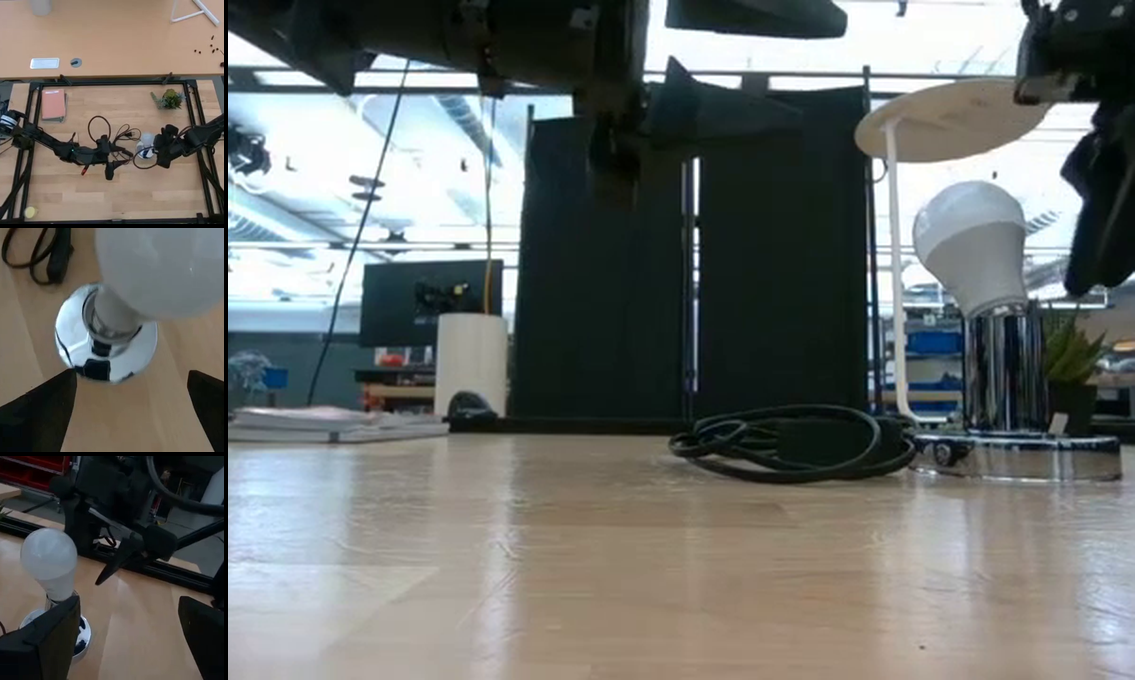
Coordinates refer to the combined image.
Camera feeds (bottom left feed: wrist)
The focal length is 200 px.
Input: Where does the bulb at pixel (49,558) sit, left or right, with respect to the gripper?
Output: That's left.
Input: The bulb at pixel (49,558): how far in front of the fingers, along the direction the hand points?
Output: Looks like 9.4 cm.
